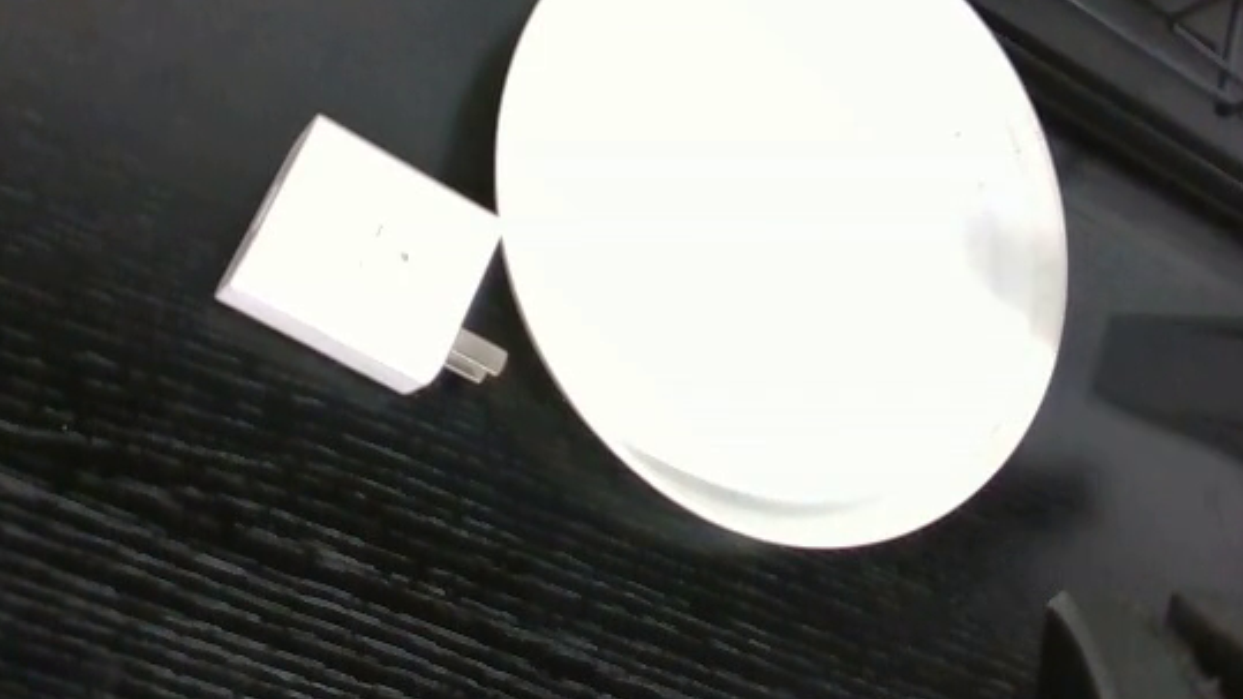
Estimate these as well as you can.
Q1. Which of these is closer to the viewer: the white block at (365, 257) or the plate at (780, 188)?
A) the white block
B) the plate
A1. A

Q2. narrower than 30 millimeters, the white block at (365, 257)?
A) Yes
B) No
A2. B

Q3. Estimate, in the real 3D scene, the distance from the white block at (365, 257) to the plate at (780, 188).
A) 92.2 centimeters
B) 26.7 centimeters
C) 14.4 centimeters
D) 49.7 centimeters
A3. C

